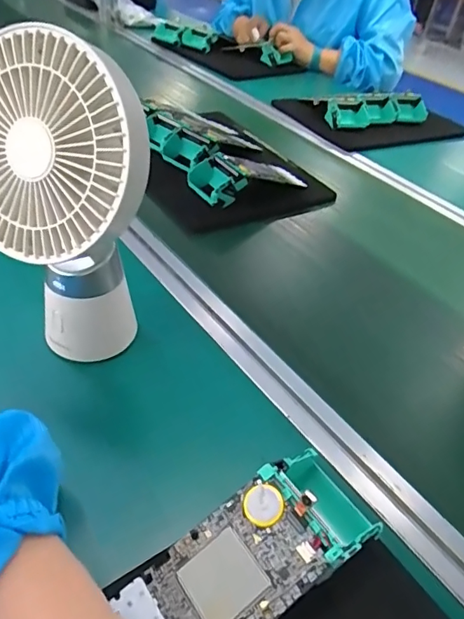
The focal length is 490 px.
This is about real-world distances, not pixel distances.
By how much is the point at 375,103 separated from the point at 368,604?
86.3 cm

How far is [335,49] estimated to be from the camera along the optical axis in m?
1.168

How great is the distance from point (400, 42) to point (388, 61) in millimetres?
48

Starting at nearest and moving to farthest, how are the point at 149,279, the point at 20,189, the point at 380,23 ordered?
the point at 20,189 → the point at 149,279 → the point at 380,23

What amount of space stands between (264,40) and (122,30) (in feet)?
1.362

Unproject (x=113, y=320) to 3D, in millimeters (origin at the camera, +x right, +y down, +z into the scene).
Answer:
(-103, 10, 421)

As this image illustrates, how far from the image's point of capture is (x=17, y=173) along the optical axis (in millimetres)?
318

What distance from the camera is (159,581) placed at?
0.933 ft

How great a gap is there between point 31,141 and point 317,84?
1036mm

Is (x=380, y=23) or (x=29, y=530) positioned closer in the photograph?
(x=29, y=530)

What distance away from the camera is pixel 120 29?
130.8cm

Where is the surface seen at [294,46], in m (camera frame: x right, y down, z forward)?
(0.150, -0.631, 1.162)

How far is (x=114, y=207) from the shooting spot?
0.977 ft

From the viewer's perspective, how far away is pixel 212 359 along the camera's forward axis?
0.508 m

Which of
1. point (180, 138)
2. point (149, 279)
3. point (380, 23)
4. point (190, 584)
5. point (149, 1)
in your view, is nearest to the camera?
point (190, 584)

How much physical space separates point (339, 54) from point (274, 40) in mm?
154

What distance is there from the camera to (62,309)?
1.323 feet

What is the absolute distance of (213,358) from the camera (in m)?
0.507

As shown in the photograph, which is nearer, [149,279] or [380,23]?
[149,279]

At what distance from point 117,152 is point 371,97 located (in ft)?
2.531

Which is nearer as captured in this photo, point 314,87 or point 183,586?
point 183,586

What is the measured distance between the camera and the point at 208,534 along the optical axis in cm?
29.6

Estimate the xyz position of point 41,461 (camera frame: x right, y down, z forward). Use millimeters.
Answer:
(-116, 93, 295)
